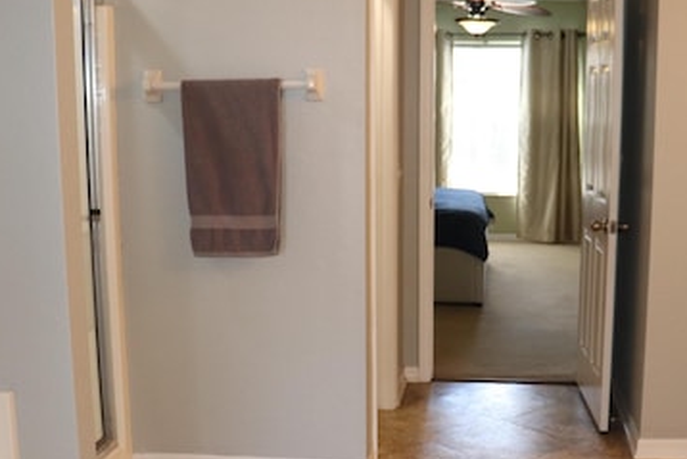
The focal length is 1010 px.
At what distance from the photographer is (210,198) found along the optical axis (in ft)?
11.9

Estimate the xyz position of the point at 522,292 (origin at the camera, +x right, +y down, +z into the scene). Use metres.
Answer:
(1.37, 0.48, 7.61)

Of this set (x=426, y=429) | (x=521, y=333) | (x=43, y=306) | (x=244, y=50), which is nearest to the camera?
(x=43, y=306)

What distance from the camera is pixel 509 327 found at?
6.43 meters

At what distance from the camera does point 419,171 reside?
16.4ft

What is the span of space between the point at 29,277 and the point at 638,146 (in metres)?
2.63

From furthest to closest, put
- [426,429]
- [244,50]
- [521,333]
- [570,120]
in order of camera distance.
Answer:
[570,120]
[521,333]
[426,429]
[244,50]

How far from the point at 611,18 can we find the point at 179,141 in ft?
5.89

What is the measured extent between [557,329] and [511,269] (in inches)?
94.7

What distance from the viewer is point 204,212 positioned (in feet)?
12.0

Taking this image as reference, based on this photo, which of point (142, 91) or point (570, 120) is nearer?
point (142, 91)

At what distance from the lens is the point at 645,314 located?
12.8ft

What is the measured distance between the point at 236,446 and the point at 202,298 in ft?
1.90

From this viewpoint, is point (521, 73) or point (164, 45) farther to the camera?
point (521, 73)

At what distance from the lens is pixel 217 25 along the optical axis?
367 centimetres

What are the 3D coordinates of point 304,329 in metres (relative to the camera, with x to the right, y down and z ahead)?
(-0.14, 0.37, 3.74)

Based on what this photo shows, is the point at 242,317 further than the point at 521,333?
No

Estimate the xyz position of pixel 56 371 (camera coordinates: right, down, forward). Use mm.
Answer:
(-708, 353, 2543)

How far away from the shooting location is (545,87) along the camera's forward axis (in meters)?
10.2

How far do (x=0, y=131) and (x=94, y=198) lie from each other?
3.98ft

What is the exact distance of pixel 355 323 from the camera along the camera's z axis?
145 inches

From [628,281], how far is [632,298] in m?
0.13

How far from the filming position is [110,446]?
376cm
